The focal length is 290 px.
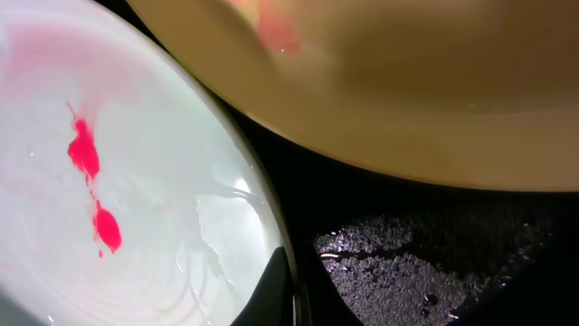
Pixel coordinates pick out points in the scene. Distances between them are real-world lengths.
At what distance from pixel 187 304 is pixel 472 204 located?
107 millimetres

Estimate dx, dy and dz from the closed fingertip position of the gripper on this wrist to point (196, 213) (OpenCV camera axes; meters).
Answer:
(-0.030, -0.017, 0.004)

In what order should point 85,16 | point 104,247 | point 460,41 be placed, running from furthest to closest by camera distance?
point 104,247 > point 85,16 > point 460,41

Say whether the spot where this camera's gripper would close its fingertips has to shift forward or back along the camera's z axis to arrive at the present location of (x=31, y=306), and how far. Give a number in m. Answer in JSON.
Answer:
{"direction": "forward", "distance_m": 0.042}

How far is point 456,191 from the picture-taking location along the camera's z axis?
88 millimetres

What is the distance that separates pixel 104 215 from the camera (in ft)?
0.363

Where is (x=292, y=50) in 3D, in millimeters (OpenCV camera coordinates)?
(1, -27, 71)

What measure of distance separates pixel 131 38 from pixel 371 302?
11.8 centimetres

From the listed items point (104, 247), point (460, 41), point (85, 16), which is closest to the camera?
point (460, 41)

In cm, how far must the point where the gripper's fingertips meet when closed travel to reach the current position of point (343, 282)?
2.8

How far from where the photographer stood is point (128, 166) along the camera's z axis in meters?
0.100

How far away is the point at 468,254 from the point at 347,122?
0.062m

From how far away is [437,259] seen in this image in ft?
0.316

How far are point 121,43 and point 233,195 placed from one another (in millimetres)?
54

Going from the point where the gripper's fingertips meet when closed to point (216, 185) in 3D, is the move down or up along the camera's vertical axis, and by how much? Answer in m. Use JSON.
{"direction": "up", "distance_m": 0.027}

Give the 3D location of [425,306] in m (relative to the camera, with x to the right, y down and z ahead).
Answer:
(0.049, 0.052, 0.104)

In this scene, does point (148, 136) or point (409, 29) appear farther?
point (148, 136)

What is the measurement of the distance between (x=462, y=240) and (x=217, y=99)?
0.288 ft

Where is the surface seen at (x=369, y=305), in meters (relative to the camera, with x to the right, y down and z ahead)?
(0.031, 0.054, 0.110)

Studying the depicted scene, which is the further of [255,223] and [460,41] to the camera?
[255,223]

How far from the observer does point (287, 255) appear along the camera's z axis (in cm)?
8.3

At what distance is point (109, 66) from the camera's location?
0.284 feet

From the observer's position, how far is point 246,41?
7.2 centimetres

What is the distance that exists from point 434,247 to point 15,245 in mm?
170

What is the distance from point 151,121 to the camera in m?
0.090

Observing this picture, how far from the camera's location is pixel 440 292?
3.95 inches

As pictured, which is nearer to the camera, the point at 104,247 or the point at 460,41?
the point at 460,41
